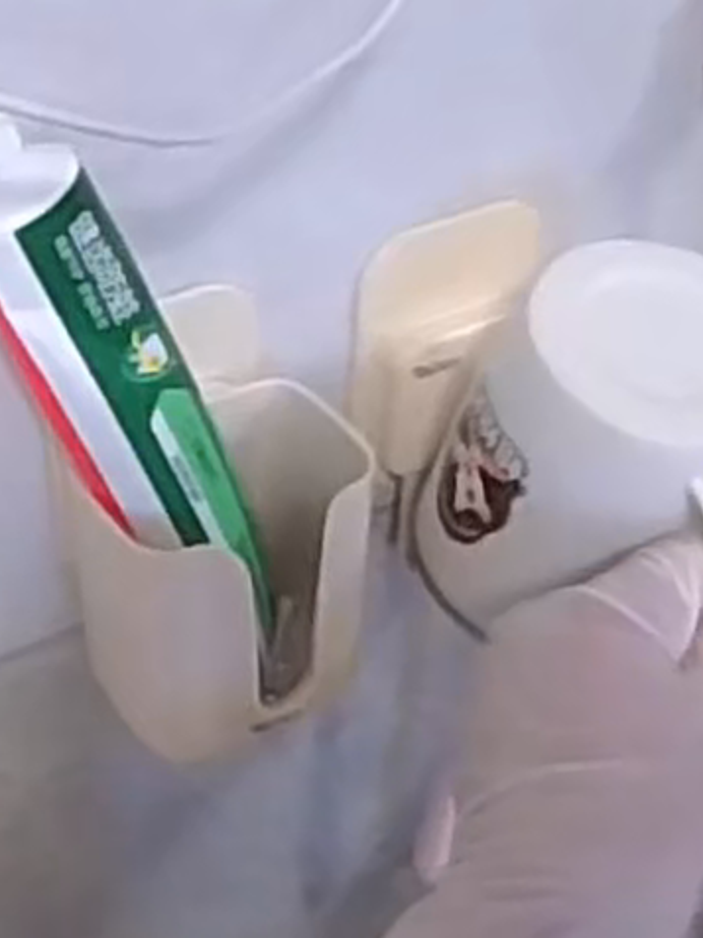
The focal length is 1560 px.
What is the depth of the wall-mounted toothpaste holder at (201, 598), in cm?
45.2
